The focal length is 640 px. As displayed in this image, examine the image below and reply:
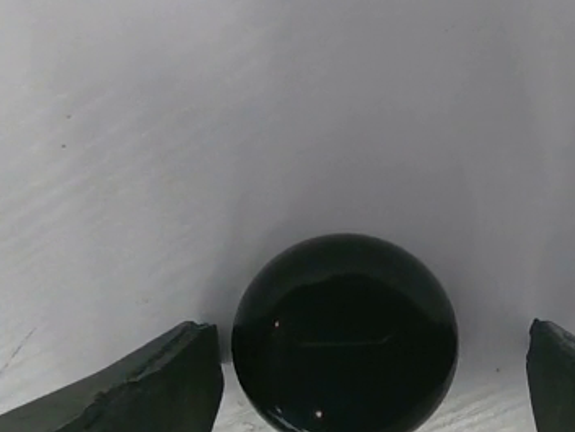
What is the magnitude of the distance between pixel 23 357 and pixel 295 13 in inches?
4.09

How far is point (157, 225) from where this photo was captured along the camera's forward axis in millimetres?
151

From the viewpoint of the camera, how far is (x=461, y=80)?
13.6cm

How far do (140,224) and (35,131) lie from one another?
0.030 metres

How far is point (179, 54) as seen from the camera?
142 mm

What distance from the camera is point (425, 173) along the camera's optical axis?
0.141m

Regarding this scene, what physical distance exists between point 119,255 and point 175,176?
23 millimetres

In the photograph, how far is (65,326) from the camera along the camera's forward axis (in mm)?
159

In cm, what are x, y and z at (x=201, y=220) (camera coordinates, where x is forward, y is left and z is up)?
(14.9, 1.9, -0.1)

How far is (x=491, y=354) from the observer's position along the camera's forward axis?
14.7cm

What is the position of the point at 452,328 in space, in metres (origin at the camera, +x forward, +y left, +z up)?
(0.133, -0.035, -0.024)

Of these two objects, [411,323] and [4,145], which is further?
[4,145]

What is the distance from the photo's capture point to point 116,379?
0.107 metres

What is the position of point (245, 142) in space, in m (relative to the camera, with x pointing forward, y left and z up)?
(0.144, 0.009, 0.016)

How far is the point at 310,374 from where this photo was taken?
132mm

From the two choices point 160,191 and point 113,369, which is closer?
point 113,369

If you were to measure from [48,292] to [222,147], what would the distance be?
55mm

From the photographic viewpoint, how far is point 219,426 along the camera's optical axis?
15.9 centimetres

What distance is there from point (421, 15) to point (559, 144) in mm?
41

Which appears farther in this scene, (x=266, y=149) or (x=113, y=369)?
(x=266, y=149)

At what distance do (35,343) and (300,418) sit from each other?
70 millimetres
